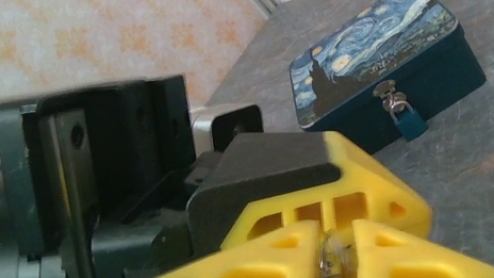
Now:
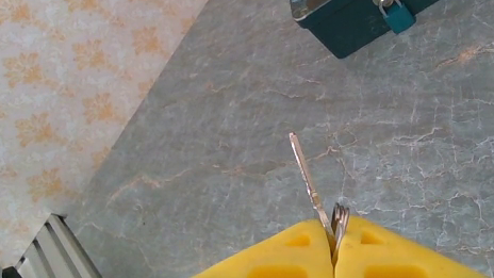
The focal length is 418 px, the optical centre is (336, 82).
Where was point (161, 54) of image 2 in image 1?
hidden
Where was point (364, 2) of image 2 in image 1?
[374, 108]
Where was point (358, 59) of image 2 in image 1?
hidden
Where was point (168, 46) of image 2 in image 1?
hidden
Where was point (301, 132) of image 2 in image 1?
hidden
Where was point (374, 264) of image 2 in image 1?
on the gripper
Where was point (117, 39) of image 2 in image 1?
hidden
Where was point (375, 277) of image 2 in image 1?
on the gripper
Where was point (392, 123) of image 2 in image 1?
hidden
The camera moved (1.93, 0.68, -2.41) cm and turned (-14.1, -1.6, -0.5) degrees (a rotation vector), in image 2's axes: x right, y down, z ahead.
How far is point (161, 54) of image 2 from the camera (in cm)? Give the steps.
Same point in image 1: hidden, so can't triangulate
Estimated depth ≈ 77.2 cm
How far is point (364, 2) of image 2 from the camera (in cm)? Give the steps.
Same point in image 1: (374, 108)
Lens distortion: small
Corrected for the turn = (374, 108) rotated by (14.1, 1.6, 0.5) degrees = (387, 5)
Shift in x = 387 − 364 = 23 px
Pixels from centre = 387 − 336 = 51 px
Depth = (focal length × move right − pixels from centre × move ahead) / shift = (418 × 1.93 − 51 × (-2.41)) / 23 = (806.74 − (-122.91)) / 23 = 929.65 / 23 = 40.4 cm
